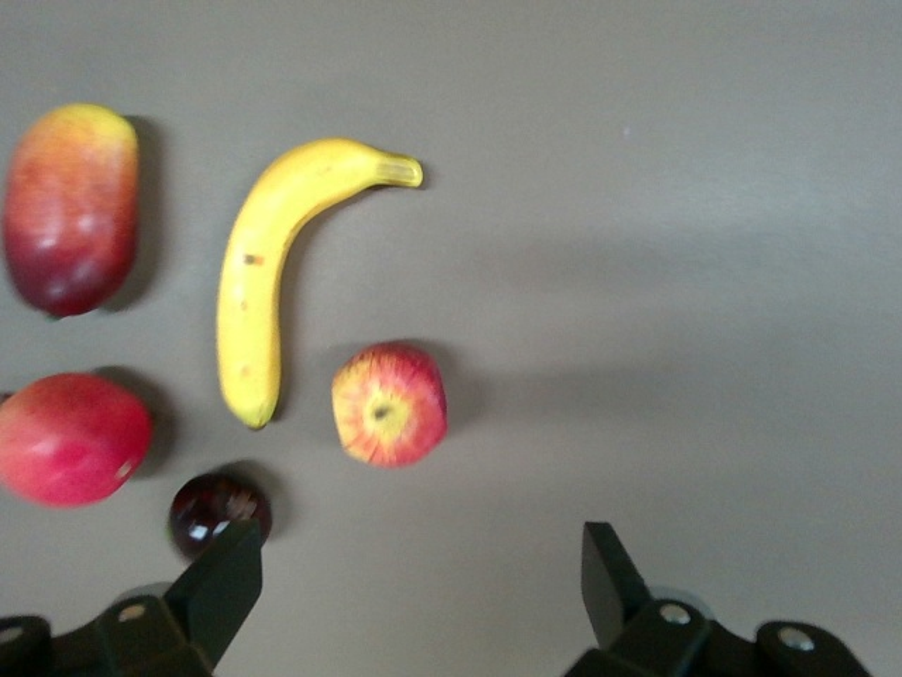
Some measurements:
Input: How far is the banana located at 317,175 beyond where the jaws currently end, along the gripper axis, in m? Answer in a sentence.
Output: Looking down the gripper's axis, the fingertips are behind the banana located at 317,175 by 0.155 m.
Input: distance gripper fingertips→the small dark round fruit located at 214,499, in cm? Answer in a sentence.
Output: The gap from the gripper tips to the small dark round fruit located at 214,499 is around 21.0 cm.
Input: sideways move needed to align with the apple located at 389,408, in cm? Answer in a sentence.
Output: The sideways correction needed to align the end effector with the apple located at 389,408 is 2.6 cm to the left.
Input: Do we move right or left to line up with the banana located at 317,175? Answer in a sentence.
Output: Relative to the end effector, the banana located at 317,175 falls on the left.
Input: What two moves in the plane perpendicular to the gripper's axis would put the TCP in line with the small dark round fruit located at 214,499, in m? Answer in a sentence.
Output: The sideways and vertical offset from the gripper's axis to the small dark round fruit located at 214,499 is 0.134 m to the left and 0.044 m down.
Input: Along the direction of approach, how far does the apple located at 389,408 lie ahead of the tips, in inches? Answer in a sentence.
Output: In the gripper's forward direction, the gap from the tips to the apple located at 389,408 measures 5.4 in.
